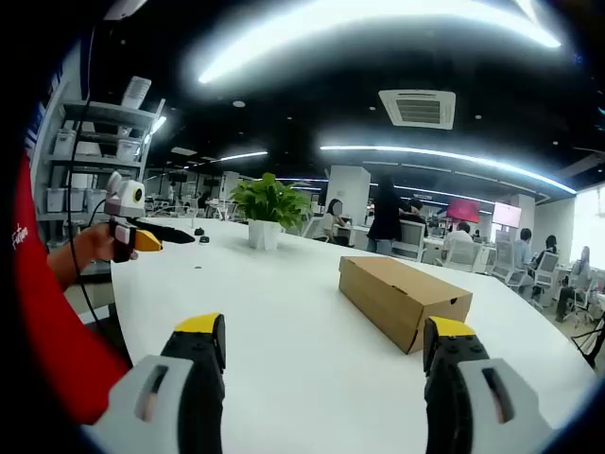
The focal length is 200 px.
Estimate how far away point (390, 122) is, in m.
2.719
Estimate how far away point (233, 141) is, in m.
4.212
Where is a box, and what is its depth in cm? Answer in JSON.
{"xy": [393, 293], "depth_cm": 30.7}
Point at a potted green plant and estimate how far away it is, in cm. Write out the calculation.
Position in the image: (271, 205)
Edges: (248, 219), (305, 195)
Size in pixels = √((305 − 248)² + (219 − 195)²) = 62 px
True size ≈ 27.4 cm
Distance = focal length × true size / size in pixels = 200 × 27.4 / 62 = 88.4 cm
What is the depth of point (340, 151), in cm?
440.5
